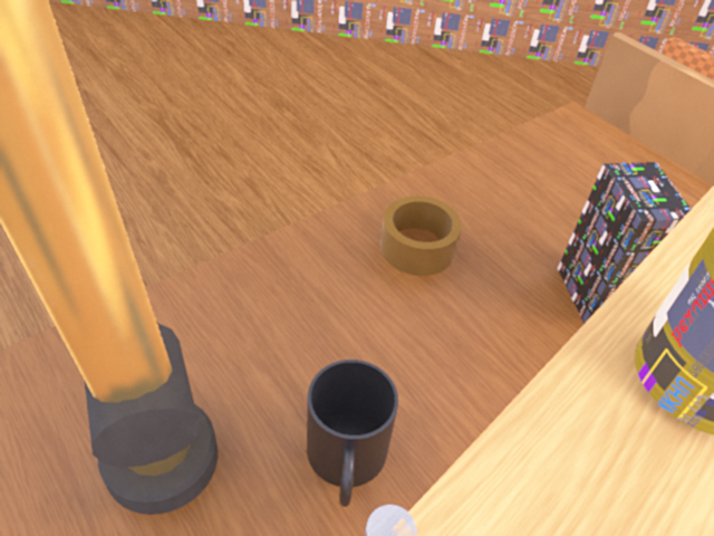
The box at (618, 230) sits 26.4 inches from the camera.
In this image, the depth of the mug at (349, 412) is roughly 25.5 inches.
The estimated distance from the point at (344, 449) to the box at (618, 230) is 14.8 inches.
Of the point at (344, 449) and the point at (579, 279), the camera is farther from the point at (579, 279).
